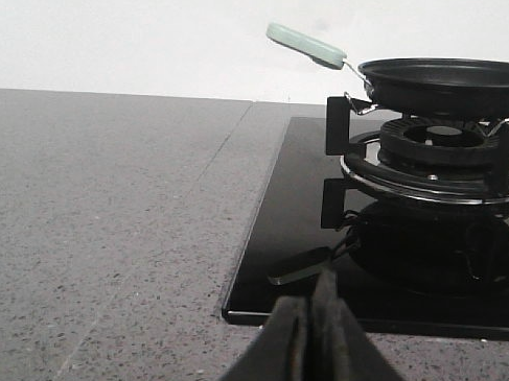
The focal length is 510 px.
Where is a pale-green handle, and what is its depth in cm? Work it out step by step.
Position in the image: (323, 53)
Edge pixels: (266, 30), (343, 62)
Size in pixels = √((343 − 266)² + (62 − 30)²) = 83 px
True size ≈ 6.3 cm
Distance = focal length × true size ÷ size in pixels = 510 × 6.3 ÷ 83 = 38.7 cm
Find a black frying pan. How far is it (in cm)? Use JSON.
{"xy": [452, 89], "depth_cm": 35.5}
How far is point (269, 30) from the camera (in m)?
0.386
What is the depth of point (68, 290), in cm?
27.0
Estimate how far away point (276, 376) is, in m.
0.081
